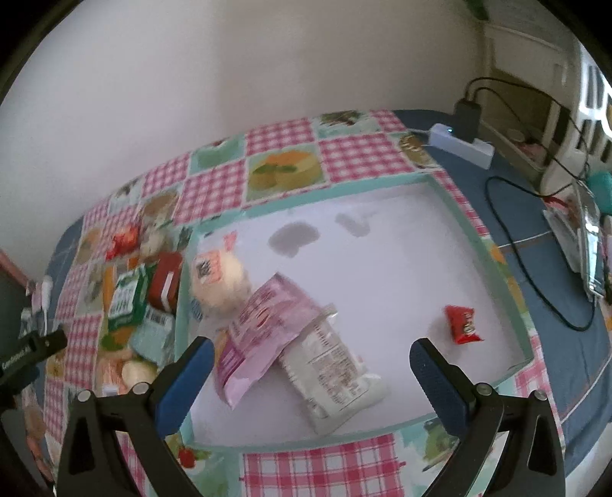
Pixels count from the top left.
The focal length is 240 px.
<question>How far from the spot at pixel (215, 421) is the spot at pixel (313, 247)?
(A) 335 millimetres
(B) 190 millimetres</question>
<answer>B</answer>
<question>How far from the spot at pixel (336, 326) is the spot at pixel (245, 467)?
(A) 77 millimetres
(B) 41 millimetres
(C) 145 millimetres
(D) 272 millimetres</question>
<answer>C</answer>
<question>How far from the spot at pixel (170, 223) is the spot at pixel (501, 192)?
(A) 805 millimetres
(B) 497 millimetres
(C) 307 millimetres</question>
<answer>B</answer>
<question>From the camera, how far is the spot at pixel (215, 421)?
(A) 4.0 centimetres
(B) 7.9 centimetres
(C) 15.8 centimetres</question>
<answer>C</answer>
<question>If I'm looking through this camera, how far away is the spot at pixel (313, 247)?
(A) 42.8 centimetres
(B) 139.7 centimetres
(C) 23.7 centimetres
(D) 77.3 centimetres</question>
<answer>C</answer>
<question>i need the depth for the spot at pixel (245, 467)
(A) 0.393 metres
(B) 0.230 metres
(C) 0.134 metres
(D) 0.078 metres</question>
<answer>C</answer>
